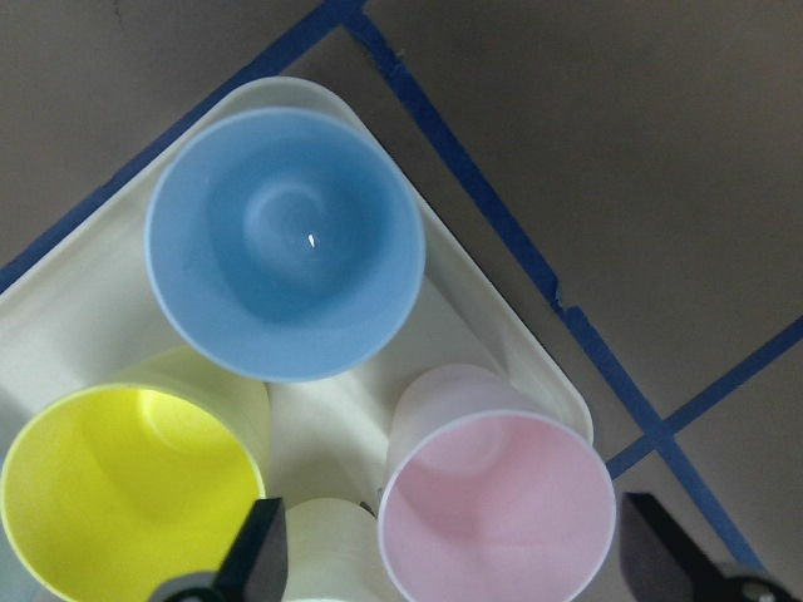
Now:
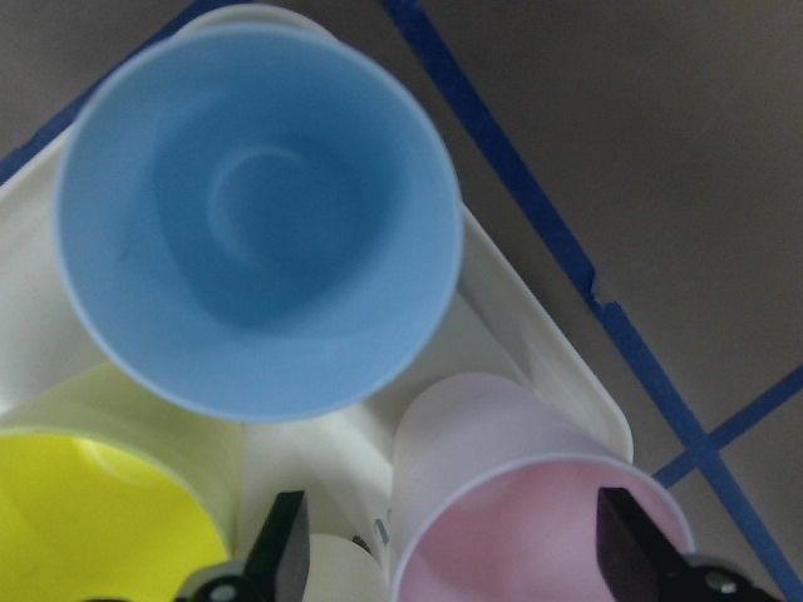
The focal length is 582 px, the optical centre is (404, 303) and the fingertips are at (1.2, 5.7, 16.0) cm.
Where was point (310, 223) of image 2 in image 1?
[322, 243]
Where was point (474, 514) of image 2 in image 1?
[452, 472]
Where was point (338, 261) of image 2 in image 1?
[344, 272]
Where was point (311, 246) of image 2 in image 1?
[323, 260]
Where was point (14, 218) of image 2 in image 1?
[98, 240]
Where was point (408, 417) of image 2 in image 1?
[402, 401]
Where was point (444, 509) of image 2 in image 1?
[421, 459]
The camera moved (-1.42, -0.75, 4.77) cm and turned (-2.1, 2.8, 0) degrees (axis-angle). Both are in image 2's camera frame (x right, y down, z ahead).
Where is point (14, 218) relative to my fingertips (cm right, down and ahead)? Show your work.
In image 1: (98, 240)
Lens distortion: small
Corrected for the turn = (98, 240) rotated by (2.1, -2.8, 0) degrees = (59, 216)
Shift in x = 59 - 14 = 45 px
Pixels from centre = 59 - 404 = -345 px
Depth = (focal length · move right - pixels from centre · move ahead) / shift = (582 · (-1.42) - (-345) · 4.77) / 45 = (-826.44 - (-1645.65)) / 45 = 819.21 / 45 = 18.2 cm
Right of the camera = (x - centre x) · depth / focal length = (14 - 404) · 18.2 / 582 = -12.2 cm
Down from the camera = (y - centre y) · depth / focal length = (218 - 303) · 18.2 / 582 = -2.7 cm
From the fingertips = (right, down, depth) - fingertips = (-12.2, -2.7, 18.2) - (1.2, 5.7, 16.0) = (-13.4, -8.4, 2.2) cm
Between the fingers? no
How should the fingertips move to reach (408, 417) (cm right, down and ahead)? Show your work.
In image 1: (402, 401)
Lens distortion: small
Corrected for the turn = (402, 401) rotated by (2.1, -2.8, 0) degrees = (374, 379)
Shift in y = 379 - 417 = -38 px
Pixels from centre = 379 - 303 = 76 px
Depth = (focal length · move down - pixels from centre · move ahead) / shift = (582 · (-0.75) - 76 · 4.77) / (-38) = (-436.5 - 362.52) / (-38) = -799.02 / (-38) = 21.0 cm
Right of the camera = (x - centre x) · depth / focal length = (408 - 404) · 21.0 / 582 = 0.1 cm
Down from the camera = (y - centre y) · depth / focal length = (417 - 303) · 21.0 / 582 = 4.1 cm
From the fingertips = (right, down, depth) - fingertips = (0.1, 4.1, 21.0) - (1.2, 5.7, 16.0) = (-1.1, -1.6, 5.0) cm
Between the fingers? no
